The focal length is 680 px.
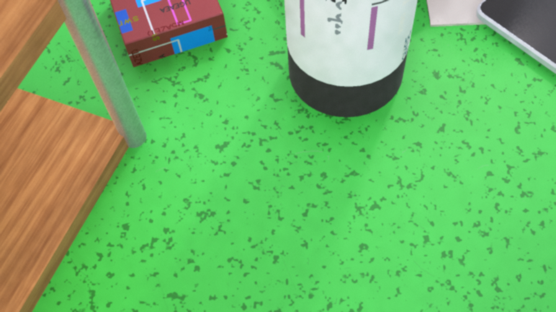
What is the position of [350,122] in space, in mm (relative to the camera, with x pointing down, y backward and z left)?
(-24, -504, -53)

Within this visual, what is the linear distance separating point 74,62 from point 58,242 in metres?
0.162

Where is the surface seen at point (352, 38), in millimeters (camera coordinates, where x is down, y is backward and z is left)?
(-73, -426, -47)

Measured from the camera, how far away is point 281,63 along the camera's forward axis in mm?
534

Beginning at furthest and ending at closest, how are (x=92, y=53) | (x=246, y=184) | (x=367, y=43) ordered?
(x=246, y=184) > (x=367, y=43) > (x=92, y=53)

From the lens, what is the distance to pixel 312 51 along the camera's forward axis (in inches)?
17.79

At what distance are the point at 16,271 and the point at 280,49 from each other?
253 mm

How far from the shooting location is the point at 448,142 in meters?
0.492

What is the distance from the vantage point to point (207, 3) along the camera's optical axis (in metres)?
0.528

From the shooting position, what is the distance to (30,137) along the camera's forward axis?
0.493 metres

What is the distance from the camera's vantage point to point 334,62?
1.479 ft

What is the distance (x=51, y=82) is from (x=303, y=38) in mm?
214

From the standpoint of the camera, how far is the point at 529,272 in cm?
44.2

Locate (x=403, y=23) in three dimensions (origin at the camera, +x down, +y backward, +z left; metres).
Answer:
(-0.084, -0.434, -0.079)

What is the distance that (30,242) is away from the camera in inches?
17.84

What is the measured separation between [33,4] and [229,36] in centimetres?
20.7

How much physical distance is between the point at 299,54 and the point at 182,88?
10.7 cm

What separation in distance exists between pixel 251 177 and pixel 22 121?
0.174m

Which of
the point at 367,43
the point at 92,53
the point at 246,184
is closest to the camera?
the point at 92,53

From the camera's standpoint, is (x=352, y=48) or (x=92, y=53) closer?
(x=92, y=53)

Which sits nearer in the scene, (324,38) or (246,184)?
(324,38)

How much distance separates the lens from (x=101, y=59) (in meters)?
0.413
